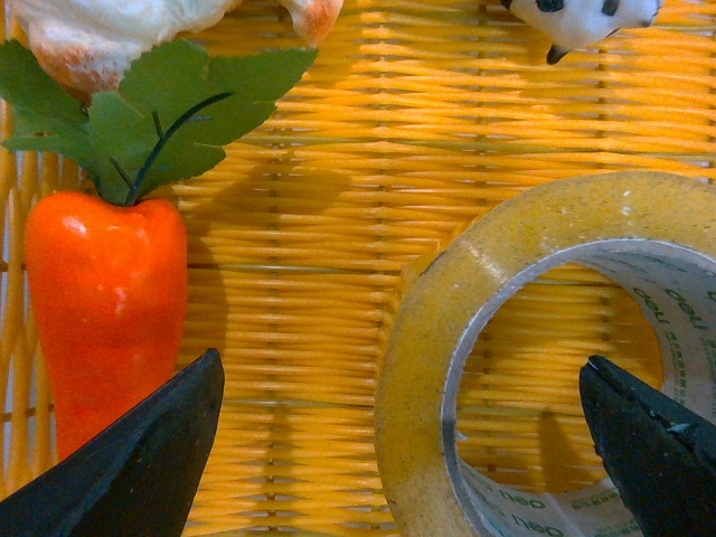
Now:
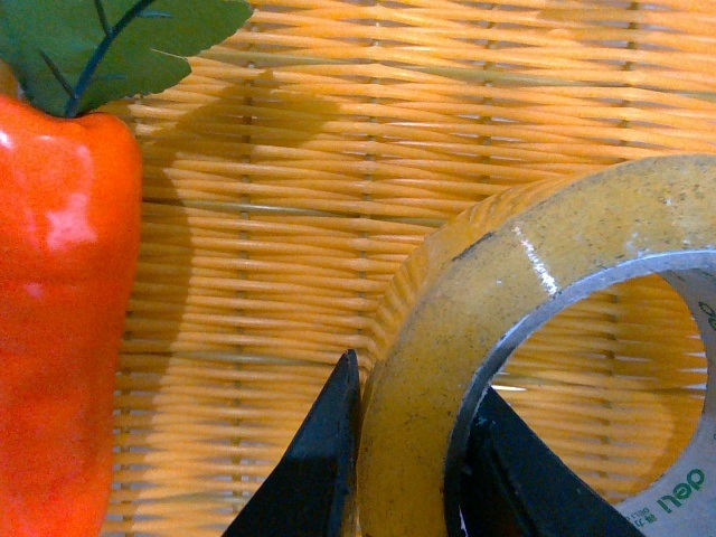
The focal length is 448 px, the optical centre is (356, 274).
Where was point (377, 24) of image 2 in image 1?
[382, 107]
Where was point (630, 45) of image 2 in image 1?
[601, 116]
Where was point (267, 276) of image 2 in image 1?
[294, 328]
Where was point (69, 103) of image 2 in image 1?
[130, 193]
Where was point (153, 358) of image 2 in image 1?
hidden
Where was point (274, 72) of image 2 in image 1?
[296, 151]
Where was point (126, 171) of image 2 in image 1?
[177, 247]
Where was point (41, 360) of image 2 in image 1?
[108, 412]
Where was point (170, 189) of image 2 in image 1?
[207, 255]
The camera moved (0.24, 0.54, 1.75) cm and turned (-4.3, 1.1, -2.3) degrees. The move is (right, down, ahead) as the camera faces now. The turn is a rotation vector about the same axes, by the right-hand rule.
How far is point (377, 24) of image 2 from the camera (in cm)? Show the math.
Match in image 1: (382, 107)
Lens distortion: small
Without the rotation = (382, 107) rotated by (4.3, -1.1, 2.3) degrees = (382, 69)
Parallax in y = 69 − 24 = 45 px
Pixels from centre = 69 − 274 = -205 px
Depth = (focal length × move down − pixels from centre × move ahead) ÷ parallax = (448 × 0.54 − (-205) × 1.75) ÷ 45 = (241.92 − (-358.75)) ÷ 45 = 600.67 ÷ 45 = 13.3 cm
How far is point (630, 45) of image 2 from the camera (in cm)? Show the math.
Match in image 1: (601, 116)
Lens distortion: small
Without the rotation = (601, 116) rotated by (4.3, -1.1, 2.3) degrees = (604, 89)
Parallax in y = 89 − 45 = 44 px
Pixels from centre = 89 − 274 = -185 px
Depth = (focal length × move down − pixels from centre × move ahead) ÷ parallax = (448 × 0.54 − (-185) × 1.75) ÷ 44 = (241.92 − (-323.75)) ÷ 44 = 565.67 ÷ 44 = 12.9 cm
